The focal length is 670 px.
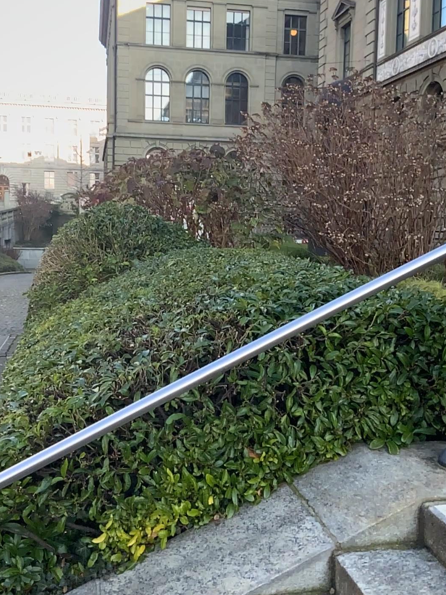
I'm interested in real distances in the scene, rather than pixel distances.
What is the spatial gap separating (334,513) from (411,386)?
85cm

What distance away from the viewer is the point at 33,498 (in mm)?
2922

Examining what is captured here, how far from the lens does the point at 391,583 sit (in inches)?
84.5

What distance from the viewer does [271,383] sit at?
2964 millimetres

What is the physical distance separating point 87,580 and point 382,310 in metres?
1.77

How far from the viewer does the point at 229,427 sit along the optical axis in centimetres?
290

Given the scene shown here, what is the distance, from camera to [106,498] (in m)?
3.09

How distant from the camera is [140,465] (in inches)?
115

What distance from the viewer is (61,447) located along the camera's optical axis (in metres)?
2.04

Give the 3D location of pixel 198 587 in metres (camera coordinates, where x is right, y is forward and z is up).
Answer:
(-0.09, 2.51, -1.06)

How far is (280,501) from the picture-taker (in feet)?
9.25

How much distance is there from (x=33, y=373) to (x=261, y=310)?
1.30 meters

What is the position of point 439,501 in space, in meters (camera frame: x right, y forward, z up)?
(0.77, 2.44, -0.72)

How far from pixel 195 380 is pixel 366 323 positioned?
1011 millimetres

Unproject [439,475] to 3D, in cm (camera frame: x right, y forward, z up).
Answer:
(84, 264, -69)

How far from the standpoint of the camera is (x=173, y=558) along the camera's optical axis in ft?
9.02

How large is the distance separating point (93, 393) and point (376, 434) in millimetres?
1263
